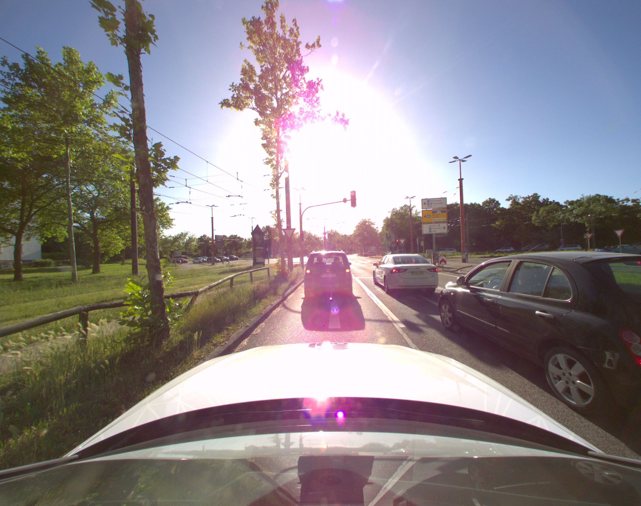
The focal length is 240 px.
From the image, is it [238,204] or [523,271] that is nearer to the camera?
[523,271]

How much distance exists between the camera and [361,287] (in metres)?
10.5

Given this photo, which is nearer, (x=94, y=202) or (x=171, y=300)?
(x=171, y=300)

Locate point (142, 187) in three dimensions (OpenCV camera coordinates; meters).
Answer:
(-2.90, -1.00, 3.81)

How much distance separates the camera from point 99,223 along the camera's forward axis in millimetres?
26691

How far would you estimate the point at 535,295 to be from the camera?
3007 millimetres

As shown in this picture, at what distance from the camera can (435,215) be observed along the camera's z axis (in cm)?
2207

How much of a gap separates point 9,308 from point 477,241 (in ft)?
255

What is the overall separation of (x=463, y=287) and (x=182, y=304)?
4.72 meters

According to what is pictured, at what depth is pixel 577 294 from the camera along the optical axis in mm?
2390

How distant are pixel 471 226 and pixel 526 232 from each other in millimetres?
12341

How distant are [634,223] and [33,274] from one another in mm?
101356

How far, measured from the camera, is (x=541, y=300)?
2.70 metres

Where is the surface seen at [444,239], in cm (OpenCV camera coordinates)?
(3278, -319, 6563)

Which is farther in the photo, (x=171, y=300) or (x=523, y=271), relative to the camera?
(x=171, y=300)

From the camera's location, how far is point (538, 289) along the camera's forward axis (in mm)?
3194

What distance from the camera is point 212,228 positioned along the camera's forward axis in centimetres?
5129

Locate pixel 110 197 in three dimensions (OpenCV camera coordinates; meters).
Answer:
(-19.20, -4.76, 21.44)

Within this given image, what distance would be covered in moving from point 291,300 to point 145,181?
5.25m

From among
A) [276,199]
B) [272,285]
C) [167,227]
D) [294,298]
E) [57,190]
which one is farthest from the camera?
[167,227]

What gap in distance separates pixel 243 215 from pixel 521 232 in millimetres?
65507

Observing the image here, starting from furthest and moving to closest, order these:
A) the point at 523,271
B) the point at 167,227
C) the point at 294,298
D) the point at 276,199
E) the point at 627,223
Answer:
the point at 627,223 → the point at 167,227 → the point at 276,199 → the point at 294,298 → the point at 523,271

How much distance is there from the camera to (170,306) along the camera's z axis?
3.85 meters
